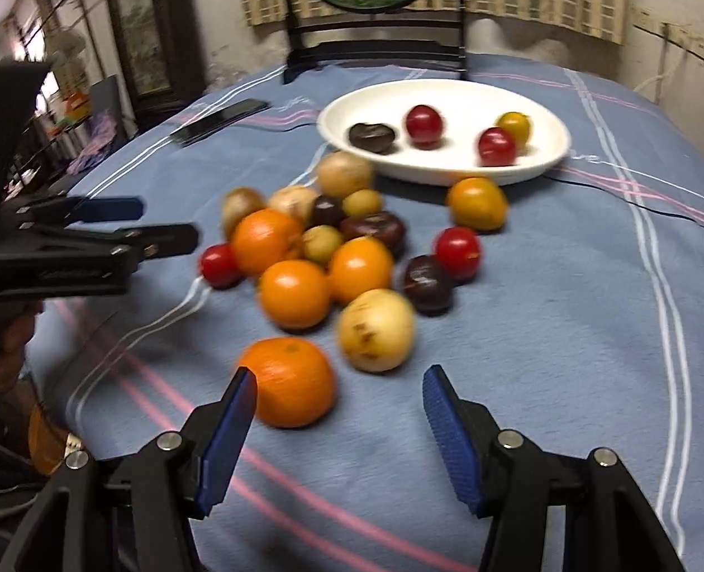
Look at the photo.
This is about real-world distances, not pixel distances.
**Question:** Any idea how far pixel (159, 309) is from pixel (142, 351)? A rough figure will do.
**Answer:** About 4 cm

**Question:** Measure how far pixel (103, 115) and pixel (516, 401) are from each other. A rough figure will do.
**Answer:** About 233 cm

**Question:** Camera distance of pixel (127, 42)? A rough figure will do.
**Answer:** About 121 cm

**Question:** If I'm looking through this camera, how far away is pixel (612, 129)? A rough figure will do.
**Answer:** About 33 cm

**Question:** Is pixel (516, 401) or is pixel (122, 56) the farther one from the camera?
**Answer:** Pixel (122, 56)

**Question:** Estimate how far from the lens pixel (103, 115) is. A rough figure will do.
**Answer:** About 148 cm

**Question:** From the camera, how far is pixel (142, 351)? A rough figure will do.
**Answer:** About 18 cm

